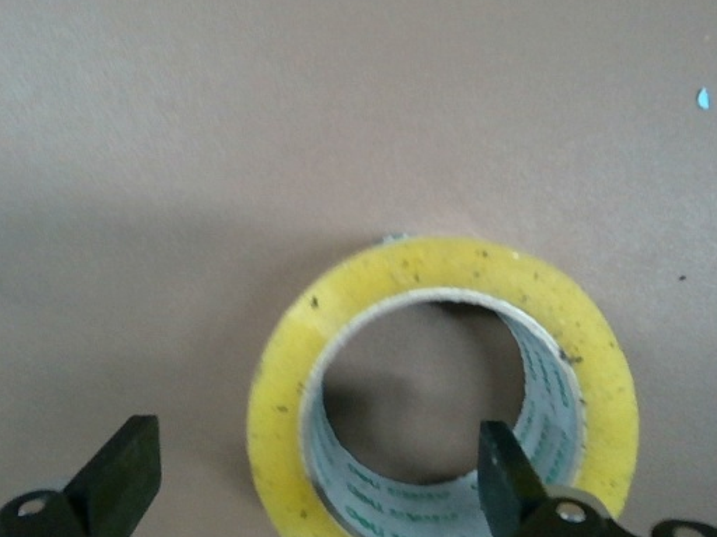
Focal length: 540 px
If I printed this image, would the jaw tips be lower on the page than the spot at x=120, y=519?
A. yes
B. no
B.
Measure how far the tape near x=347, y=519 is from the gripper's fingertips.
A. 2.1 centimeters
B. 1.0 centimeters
A.
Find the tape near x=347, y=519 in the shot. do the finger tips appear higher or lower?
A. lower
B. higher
B.
